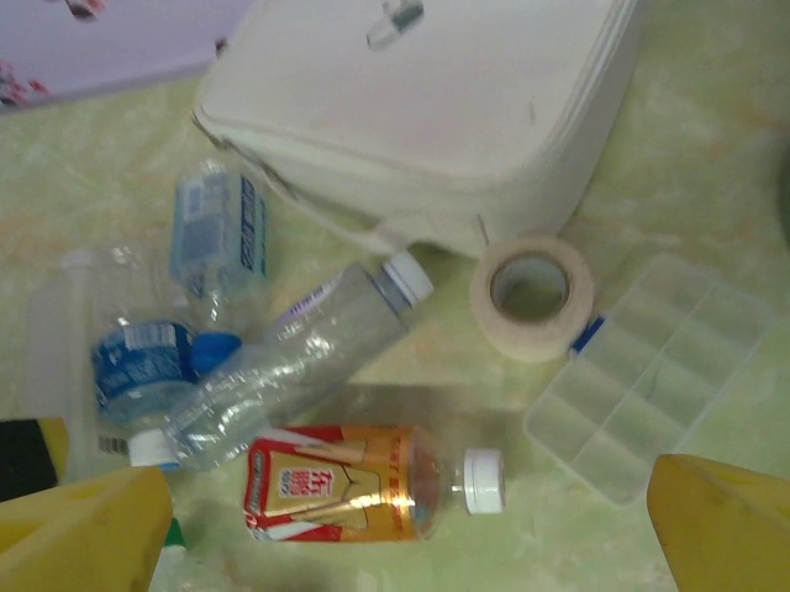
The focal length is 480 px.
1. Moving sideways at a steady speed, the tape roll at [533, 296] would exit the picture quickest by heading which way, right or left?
Right
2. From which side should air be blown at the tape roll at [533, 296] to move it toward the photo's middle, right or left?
Right
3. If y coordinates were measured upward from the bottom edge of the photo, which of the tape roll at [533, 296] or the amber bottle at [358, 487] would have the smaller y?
The amber bottle
